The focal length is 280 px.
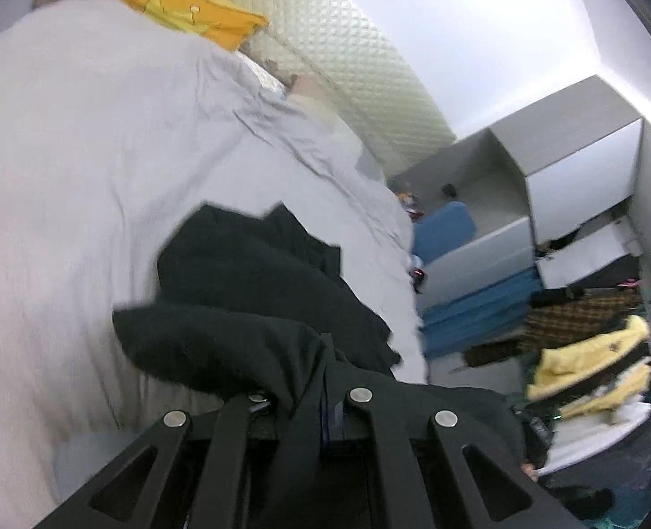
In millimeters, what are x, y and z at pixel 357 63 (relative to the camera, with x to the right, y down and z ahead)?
(164, -940, 1047)

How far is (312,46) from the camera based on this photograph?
96.2 centimetres

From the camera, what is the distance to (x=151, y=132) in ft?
1.412

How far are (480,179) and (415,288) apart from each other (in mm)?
953

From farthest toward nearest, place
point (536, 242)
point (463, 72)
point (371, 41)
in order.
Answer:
point (536, 242) → point (463, 72) → point (371, 41)

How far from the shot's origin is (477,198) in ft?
5.305

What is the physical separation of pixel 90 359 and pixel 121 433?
10.6 centimetres

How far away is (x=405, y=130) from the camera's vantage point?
1.353 meters

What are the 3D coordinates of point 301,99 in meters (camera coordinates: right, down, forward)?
(-0.088, -0.663, 0.965)

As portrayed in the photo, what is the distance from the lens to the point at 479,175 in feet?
5.294

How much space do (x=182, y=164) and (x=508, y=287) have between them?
2.321 m

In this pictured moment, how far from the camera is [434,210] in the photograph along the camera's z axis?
1.791m

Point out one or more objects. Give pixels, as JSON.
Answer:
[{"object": "grey bed sheet", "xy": [68, 156]}, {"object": "clothes rack", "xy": [585, 362]}]

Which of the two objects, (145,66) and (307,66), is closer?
(145,66)

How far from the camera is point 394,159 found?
1.522 metres

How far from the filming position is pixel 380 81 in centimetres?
112.1

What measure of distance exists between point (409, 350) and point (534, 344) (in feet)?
2.197

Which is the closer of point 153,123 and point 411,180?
point 153,123
